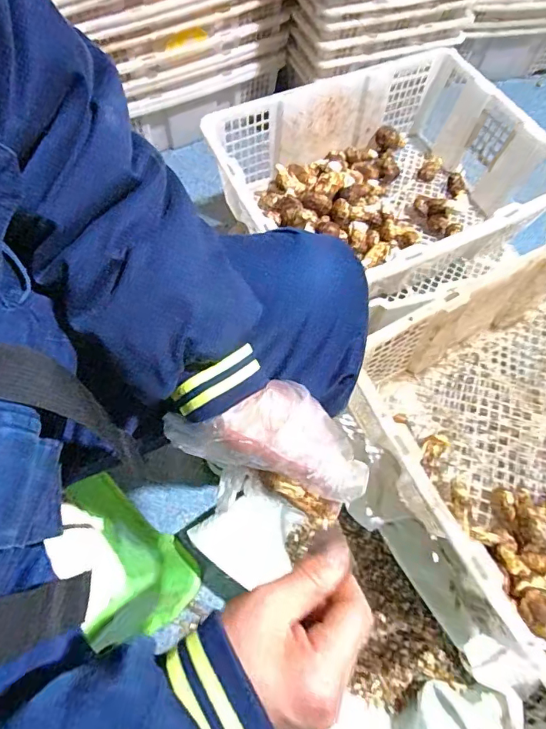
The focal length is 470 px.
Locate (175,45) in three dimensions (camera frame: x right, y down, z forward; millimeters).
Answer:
(-187, -620, 802)

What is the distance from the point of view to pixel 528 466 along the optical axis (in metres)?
0.631

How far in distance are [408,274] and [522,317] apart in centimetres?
17.9

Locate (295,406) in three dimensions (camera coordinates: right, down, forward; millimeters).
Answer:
(16, 22, 333)

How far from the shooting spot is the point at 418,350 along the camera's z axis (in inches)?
24.58

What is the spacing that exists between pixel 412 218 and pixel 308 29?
474 millimetres

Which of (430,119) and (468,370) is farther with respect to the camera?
(430,119)

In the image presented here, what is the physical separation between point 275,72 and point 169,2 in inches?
11.42

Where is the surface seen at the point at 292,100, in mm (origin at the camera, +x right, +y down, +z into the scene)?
(31, -428, 685)

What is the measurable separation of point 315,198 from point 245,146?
0.152m

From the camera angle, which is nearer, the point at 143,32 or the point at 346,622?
the point at 346,622

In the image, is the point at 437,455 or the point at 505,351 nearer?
the point at 437,455

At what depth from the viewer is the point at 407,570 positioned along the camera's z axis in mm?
660

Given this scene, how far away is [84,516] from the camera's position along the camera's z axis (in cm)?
48.4

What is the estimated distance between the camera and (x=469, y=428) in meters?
0.646

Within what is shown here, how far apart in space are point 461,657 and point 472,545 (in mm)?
243

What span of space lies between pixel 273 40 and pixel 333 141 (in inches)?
13.20

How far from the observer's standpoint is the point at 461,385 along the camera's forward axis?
674 mm

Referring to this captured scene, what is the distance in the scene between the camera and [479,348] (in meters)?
0.692

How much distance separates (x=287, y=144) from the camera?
0.760 m

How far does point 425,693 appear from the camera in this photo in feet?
2.052

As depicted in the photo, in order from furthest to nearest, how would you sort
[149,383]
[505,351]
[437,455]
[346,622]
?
[505,351] > [437,455] > [149,383] > [346,622]

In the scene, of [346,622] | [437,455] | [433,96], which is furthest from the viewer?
[433,96]
